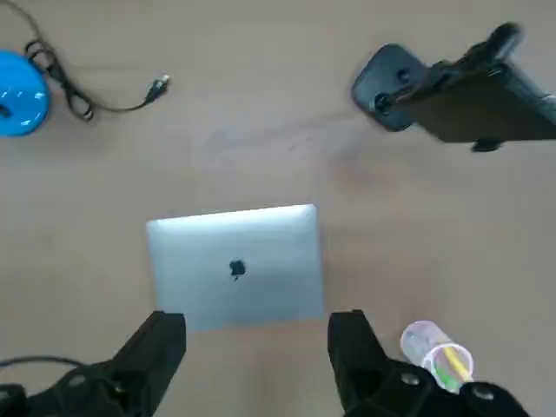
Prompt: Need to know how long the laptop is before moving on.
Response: 12.0 inches

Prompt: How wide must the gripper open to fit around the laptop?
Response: 8.3 inches

